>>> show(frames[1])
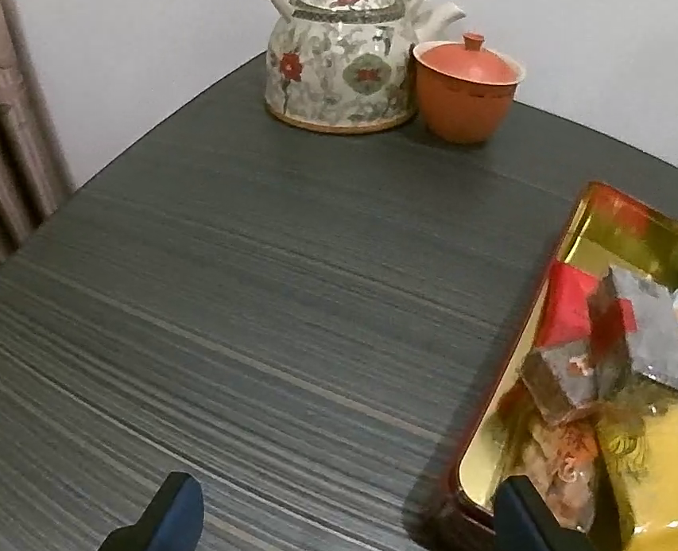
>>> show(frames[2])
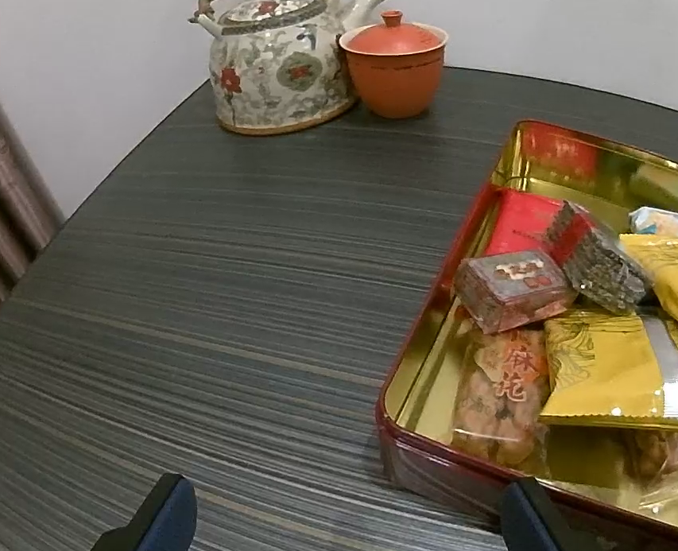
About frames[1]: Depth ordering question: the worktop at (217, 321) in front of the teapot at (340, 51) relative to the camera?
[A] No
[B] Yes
B
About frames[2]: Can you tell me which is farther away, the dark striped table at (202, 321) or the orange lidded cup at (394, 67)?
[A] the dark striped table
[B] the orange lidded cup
B
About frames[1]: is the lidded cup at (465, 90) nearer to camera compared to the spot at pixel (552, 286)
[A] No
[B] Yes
A
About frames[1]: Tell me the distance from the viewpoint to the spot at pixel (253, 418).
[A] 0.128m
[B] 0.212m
B
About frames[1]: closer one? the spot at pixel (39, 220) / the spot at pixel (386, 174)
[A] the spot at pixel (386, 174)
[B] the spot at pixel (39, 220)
A
